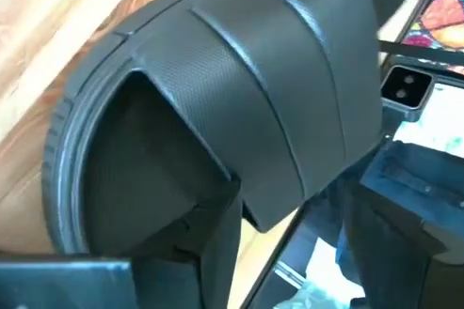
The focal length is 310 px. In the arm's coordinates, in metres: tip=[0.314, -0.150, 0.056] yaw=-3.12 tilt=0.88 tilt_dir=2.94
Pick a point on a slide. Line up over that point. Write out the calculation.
Slide: pixel (239, 131)
Spot straight below the gripper: (260, 176)
Offset right in the picture: about -0.006 m
Offset up in the picture: about 0.021 m
Picture right, in the arm's axes = (cos(yaw), sin(yaw)) = (cos(-3.12), sin(-3.12)) = (-1.000, -0.022)
Picture up, in the arm's axes = (-sin(yaw), cos(yaw)) = (0.022, -1.000)
Move = offset right * picture right + offset up * picture up = -0.006 * (-1.000, -0.022) + 0.021 * (0.022, -1.000) = (0.006, -0.021) m
Target = tip + move = (0.314, -0.150) + (0.006, -0.021) = (0.320, -0.171) m
Length of the move = sqrt(0.006^2 + (-0.021)^2) = 0.022 m
Already lined up (within 0.02 m)? 0.022 >= 0.02, so no
